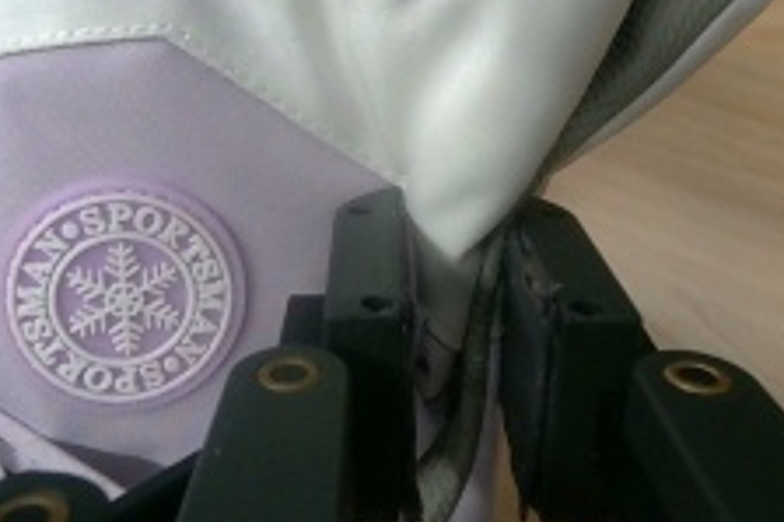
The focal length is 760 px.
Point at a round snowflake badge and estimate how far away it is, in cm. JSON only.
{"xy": [124, 271], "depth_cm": 9.3}
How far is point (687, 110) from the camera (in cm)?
29.3
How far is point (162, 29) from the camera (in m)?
0.09
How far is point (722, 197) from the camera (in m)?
0.27
